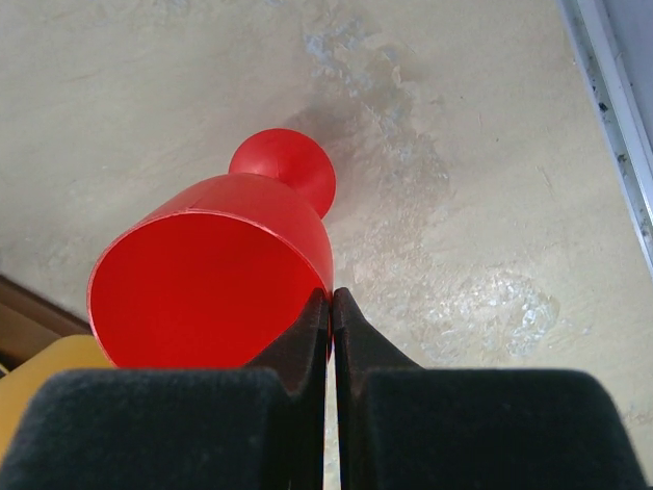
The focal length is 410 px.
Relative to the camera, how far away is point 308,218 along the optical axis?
15.3 centimetres

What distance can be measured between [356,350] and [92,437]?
0.063 m

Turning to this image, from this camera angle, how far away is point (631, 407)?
32.6 centimetres

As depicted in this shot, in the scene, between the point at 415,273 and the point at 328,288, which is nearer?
the point at 328,288

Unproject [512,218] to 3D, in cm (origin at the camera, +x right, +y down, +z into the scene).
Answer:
(13.9, -1.9, 30.2)

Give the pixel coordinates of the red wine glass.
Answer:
(213, 267)

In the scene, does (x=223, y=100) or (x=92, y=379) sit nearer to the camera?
(x=92, y=379)

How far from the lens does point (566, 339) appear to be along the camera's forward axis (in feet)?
1.047

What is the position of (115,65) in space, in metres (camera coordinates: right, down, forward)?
(-0.161, -0.137, 0.314)

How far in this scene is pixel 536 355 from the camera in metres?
0.326

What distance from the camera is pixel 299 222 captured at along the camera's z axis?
144 millimetres

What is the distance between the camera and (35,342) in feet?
1.208

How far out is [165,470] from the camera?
30 millimetres

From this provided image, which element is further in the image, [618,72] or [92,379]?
[618,72]

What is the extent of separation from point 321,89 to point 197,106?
9.7cm

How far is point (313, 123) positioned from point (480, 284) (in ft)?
0.587

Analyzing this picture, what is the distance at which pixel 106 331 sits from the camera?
0.466 ft
